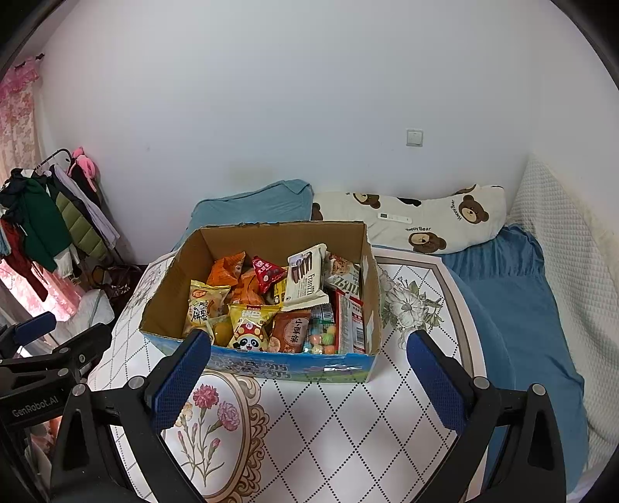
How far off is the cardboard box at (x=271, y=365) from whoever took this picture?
12.2 inches
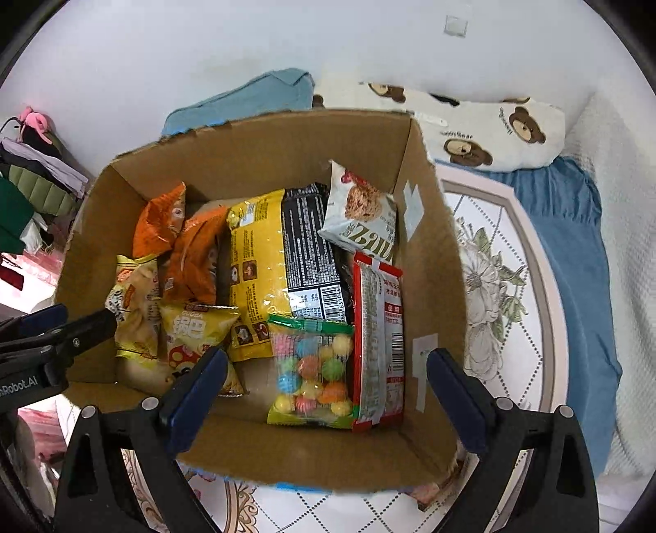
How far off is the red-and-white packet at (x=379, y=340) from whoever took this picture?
8.1 inches
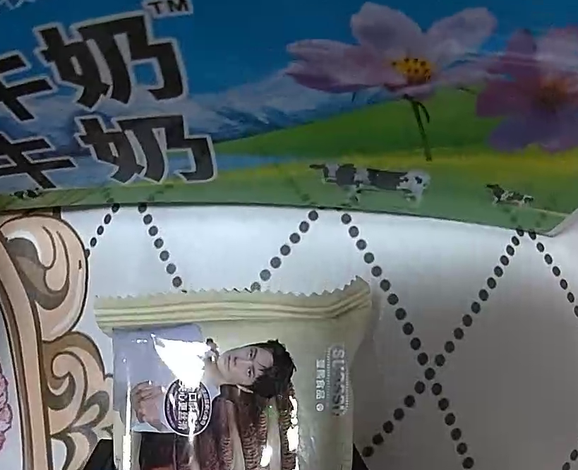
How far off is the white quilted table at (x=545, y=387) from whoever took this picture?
5.1 inches
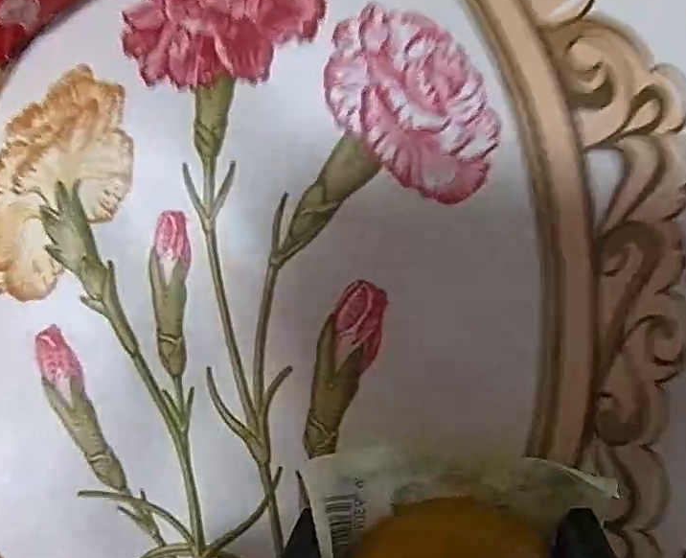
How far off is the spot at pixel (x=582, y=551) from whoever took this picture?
3.3 inches
